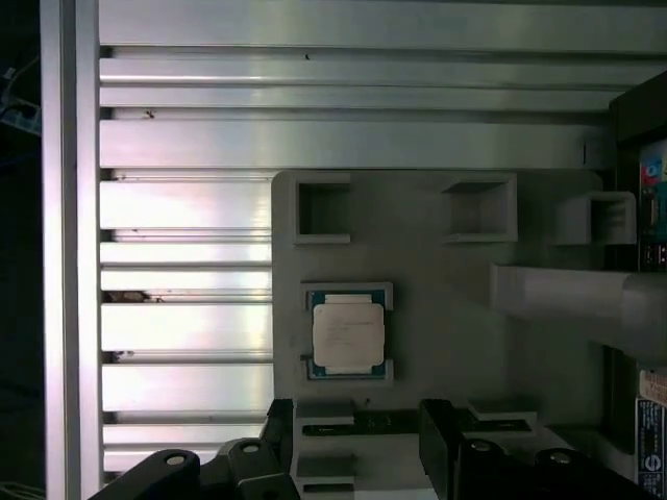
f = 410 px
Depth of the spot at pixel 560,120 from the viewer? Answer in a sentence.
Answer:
The z-distance from the camera to the spot at pixel 560,120 is 26.7 cm.
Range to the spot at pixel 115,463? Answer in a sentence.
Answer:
In camera coordinates, the spot at pixel 115,463 has a depth of 26.4 cm.
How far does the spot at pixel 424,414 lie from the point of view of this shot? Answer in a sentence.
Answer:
Looking through the camera, the spot at pixel 424,414 is about 13.9 cm away.
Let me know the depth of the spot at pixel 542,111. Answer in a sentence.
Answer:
The spot at pixel 542,111 appears at a camera distance of 26.6 cm.
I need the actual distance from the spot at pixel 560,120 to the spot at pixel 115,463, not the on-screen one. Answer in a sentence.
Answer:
The straight-line distance between the spot at pixel 560,120 and the spot at pixel 115,463 is 36.5 cm.
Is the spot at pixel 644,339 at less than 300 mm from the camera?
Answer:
Yep.
